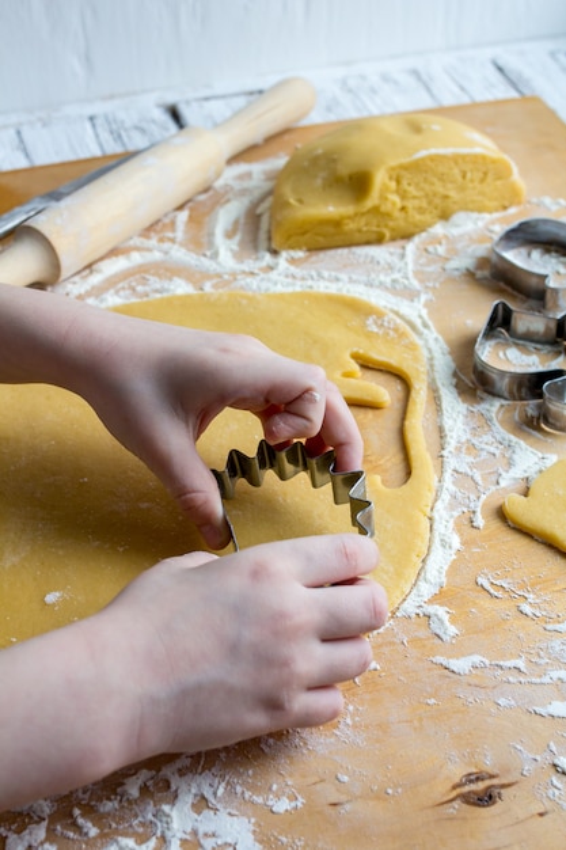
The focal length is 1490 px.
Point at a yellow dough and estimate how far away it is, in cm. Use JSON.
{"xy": [388, 182], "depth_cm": 77.2}
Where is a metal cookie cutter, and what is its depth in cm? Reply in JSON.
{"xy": [292, 469], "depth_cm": 62.4}
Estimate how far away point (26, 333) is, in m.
0.623
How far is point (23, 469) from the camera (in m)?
0.645
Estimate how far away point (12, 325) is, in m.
0.625
